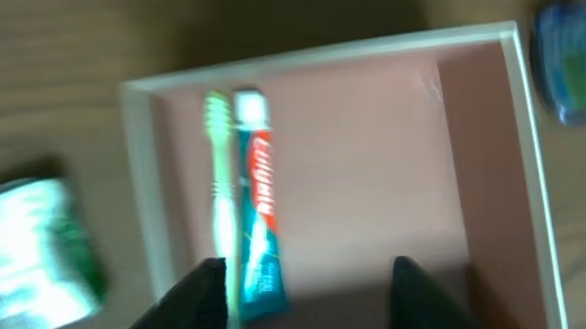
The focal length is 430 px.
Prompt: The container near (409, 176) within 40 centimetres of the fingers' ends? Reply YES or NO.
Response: YES.

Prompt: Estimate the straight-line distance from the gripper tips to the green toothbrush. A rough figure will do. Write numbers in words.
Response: Nineteen centimetres.

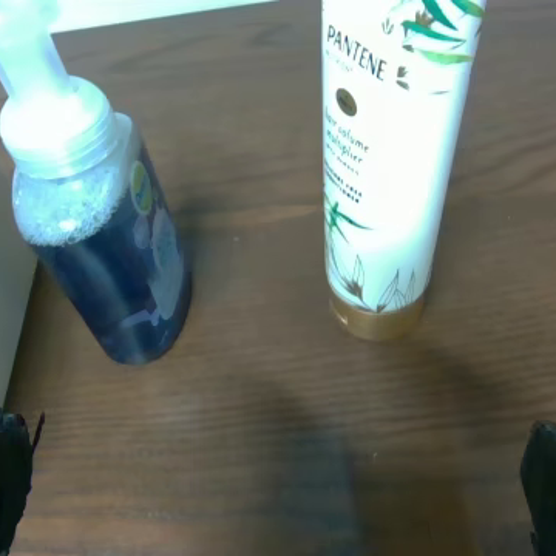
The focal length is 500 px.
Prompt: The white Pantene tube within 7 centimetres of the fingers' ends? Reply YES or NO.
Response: NO.

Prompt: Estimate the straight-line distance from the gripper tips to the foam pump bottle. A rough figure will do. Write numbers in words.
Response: Thirteen centimetres.

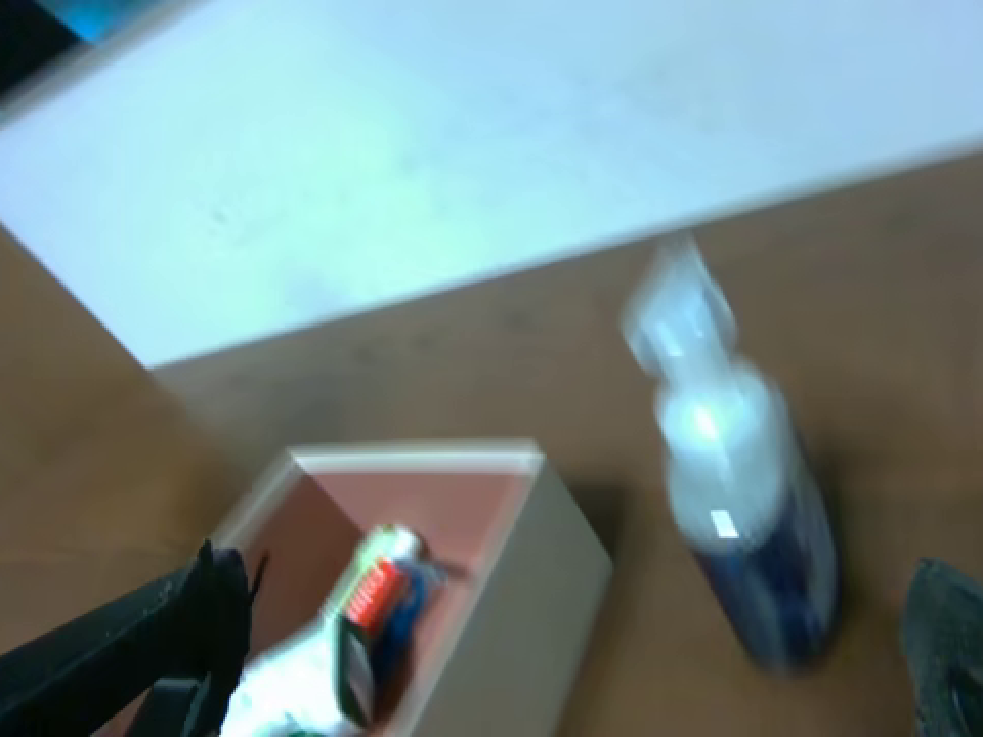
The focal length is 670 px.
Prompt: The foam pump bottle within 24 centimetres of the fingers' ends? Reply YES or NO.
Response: YES.

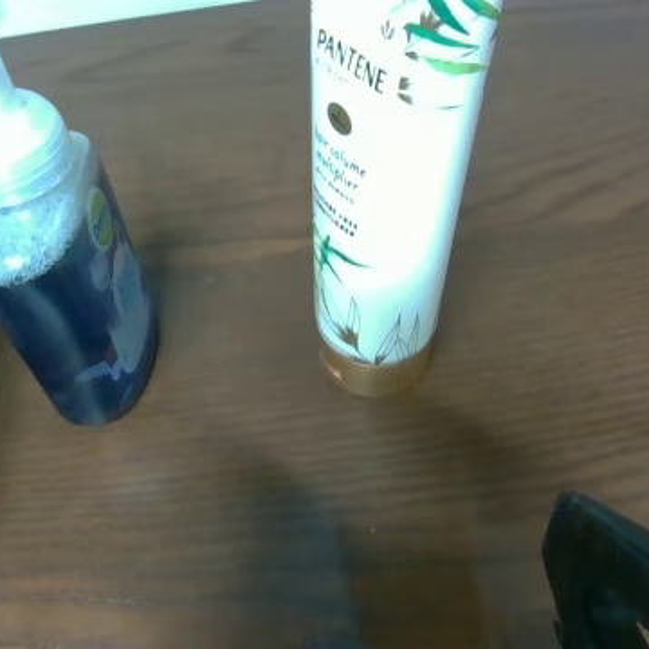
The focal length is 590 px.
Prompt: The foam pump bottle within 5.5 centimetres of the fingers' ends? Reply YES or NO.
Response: NO.

